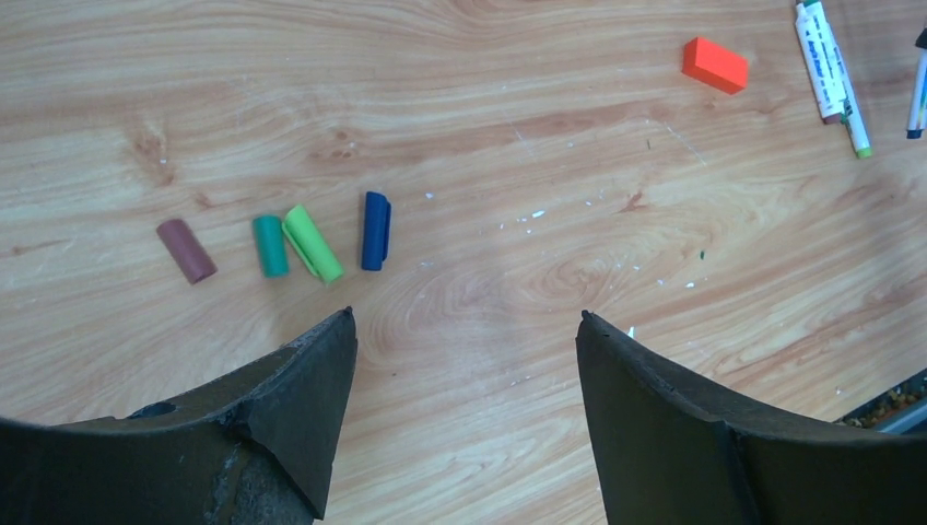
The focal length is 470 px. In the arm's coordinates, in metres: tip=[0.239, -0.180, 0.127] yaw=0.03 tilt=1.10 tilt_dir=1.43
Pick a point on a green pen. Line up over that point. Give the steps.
Green pen: pixel (301, 230)
Where the gripper would land: (398, 334)
Error right in the picture: about -0.054 m
Error up in the picture: about 0.051 m
Picture right, in the arm's axes = (cos(yaw), sin(yaw)) = (cos(0.03), sin(0.03)) = (1.000, 0.030)
Picture up, in the arm's axes = (-sin(yaw), cos(yaw)) = (-0.030, 1.000)
Move = error right * picture right + error up * picture up = -0.054 * (1.000, 0.030) + 0.051 * (-0.030, 1.000) = (-0.056, 0.049) m
Target = tip + move = (0.239, -0.180) + (-0.056, 0.049) = (0.183, -0.131) m
Distance to move = sqrt((-0.056)^2 + 0.049^2) = 0.074 m
Lined up already (within 0.02 m)? 0.074 >= 0.02, so no
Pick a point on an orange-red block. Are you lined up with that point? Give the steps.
Orange-red block: pixel (716, 66)
Where the gripper would land: (398, 334)
Error right in the picture: about 0.225 m
Error up in the picture: about 0.201 m
Picture right, in the arm's axes = (cos(yaw), sin(yaw)) = (cos(0.03), sin(0.03)) = (1.000, 0.030)
Picture up, in the arm's axes = (-sin(yaw), cos(yaw)) = (-0.030, 1.000)
Move = error right * picture right + error up * picture up = 0.225 * (1.000, 0.030) + 0.201 * (-0.030, 1.000) = (0.219, 0.208) m
Target = tip + move = (0.239, -0.180) + (0.219, 0.208) = (0.458, 0.028) m
Distance to move = sqrt(0.219^2 + 0.208^2) = 0.302 m
Lined up (within 0.02 m)? 0.302 >= 0.02, so no
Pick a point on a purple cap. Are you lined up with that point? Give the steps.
Purple cap: pixel (191, 257)
Where the gripper would land: (398, 334)
Error right in the picture: about -0.101 m
Error up in the picture: about 0.033 m
Picture right, in the arm's axes = (cos(yaw), sin(yaw)) = (cos(0.03), sin(0.03)) = (1.000, 0.030)
Picture up, in the arm's axes = (-sin(yaw), cos(yaw)) = (-0.030, 1.000)
Move = error right * picture right + error up * picture up = -0.101 * (1.000, 0.030) + 0.033 * (-0.030, 1.000) = (-0.102, 0.030) m
Target = tip + move = (0.239, -0.180) + (-0.102, 0.030) = (0.137, -0.150) m
Distance to move = sqrt((-0.102)^2 + 0.030^2) = 0.106 m
Lined up (within 0.02 m)? 0.106 >= 0.02, so no
